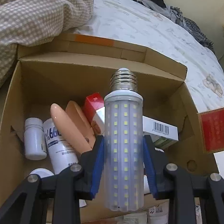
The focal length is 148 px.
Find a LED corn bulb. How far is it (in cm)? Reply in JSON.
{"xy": [123, 147], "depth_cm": 10.2}
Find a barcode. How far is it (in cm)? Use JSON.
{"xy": [161, 128], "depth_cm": 23.5}
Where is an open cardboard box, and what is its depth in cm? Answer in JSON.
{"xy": [11, 100], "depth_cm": 13.0}
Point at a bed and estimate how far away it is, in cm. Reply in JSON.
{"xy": [147, 23], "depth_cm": 62.3}
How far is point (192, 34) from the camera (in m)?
0.828
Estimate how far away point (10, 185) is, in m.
0.099
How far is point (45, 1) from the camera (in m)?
0.169
